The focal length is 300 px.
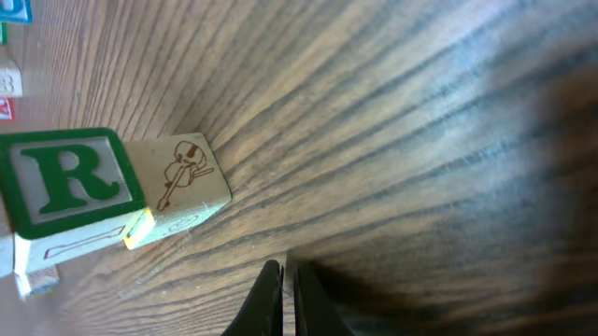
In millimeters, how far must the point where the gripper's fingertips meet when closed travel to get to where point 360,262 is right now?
22

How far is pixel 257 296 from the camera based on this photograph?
7.0cm

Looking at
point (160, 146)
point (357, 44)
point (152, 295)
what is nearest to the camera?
point (357, 44)

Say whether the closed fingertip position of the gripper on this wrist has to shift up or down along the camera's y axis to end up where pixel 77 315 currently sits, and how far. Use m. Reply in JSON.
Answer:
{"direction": "down", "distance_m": 0.129}

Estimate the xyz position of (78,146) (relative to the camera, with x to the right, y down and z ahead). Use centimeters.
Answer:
(-6.2, -0.6, 8.6)

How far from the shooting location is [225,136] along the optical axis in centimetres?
11.1

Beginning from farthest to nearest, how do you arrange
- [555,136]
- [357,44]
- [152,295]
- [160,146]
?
1. [152,295]
2. [160,146]
3. [357,44]
4. [555,136]

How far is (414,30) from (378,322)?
0.075m

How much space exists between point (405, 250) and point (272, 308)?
1.39 inches

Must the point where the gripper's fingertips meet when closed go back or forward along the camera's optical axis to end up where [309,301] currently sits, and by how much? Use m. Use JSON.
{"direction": "back", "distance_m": 0.027}

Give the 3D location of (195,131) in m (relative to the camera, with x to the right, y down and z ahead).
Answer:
(-0.041, -0.014, 0.123)

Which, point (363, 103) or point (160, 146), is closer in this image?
point (363, 103)

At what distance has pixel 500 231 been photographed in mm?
61

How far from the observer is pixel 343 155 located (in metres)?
0.081

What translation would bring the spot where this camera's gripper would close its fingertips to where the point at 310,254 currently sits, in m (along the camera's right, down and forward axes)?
(0.005, -0.007, 0.000)

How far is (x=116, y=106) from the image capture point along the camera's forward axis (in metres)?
0.168

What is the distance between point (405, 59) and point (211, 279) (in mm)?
119

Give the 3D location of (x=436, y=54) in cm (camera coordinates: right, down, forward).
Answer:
(2.9, -2.3, 6.3)

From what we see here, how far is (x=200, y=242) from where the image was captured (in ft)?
0.446

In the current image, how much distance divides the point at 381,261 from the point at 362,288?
0.46 inches

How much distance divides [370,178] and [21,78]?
0.380 metres

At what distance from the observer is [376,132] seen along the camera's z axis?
0.244ft

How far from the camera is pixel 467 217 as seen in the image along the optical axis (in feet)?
0.212

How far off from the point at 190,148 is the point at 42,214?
48 mm

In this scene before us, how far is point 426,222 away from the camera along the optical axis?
0.070m

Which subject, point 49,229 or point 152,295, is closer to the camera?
point 49,229

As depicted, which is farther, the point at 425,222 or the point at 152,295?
the point at 152,295
